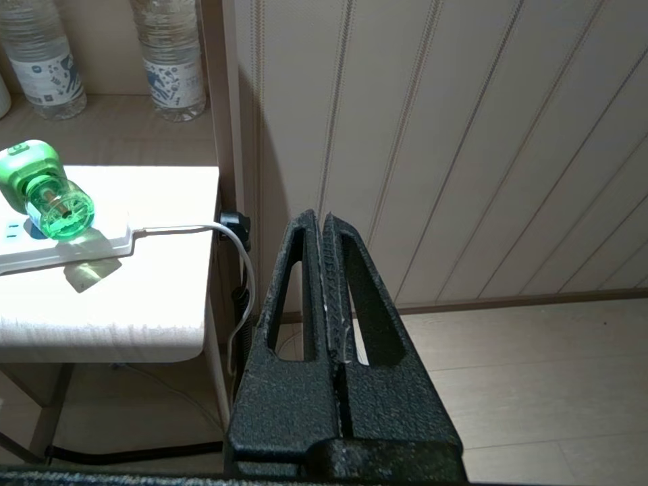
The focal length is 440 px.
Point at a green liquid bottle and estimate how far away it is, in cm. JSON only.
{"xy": [40, 191], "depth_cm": 35.5}
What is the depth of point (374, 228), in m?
0.96
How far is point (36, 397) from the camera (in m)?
1.03
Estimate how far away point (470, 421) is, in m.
1.10
